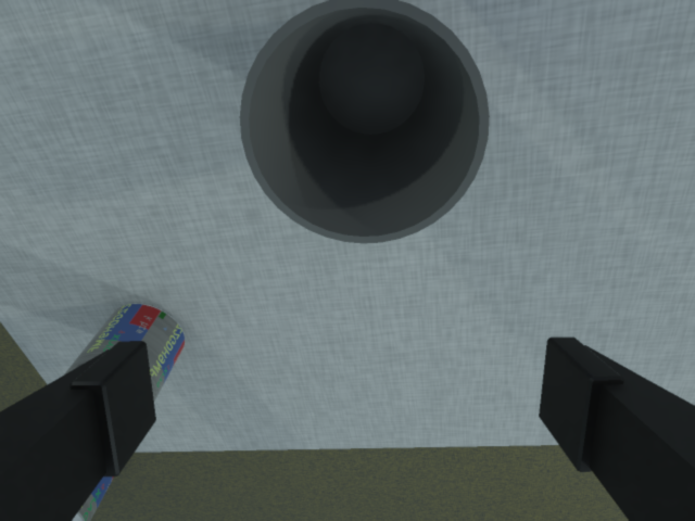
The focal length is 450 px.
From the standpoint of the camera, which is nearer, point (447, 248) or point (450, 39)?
point (450, 39)

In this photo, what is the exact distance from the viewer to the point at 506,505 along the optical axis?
1570mm

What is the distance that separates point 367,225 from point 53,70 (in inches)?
7.23

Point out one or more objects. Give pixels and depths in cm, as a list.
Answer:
- cup [364,119]: 22.2 cm

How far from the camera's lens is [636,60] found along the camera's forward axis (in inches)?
7.92

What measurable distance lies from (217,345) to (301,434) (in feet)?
0.370

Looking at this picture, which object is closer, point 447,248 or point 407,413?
point 447,248

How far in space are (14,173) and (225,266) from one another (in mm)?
130

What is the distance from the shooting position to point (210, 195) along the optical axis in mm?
257

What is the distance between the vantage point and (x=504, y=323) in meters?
0.291

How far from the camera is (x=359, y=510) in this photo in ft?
5.478

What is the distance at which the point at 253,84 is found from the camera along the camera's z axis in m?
0.138

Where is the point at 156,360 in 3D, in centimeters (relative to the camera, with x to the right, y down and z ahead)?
(-11.9, 6.3, 28.0)

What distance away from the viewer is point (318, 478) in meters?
1.571

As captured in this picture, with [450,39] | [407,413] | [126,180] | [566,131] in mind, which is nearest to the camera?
[450,39]

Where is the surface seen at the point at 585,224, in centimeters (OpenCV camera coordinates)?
(13.2, -2.0, 24.8)

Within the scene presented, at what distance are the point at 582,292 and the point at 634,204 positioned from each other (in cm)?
6.1

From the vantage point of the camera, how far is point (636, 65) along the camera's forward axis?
202 millimetres
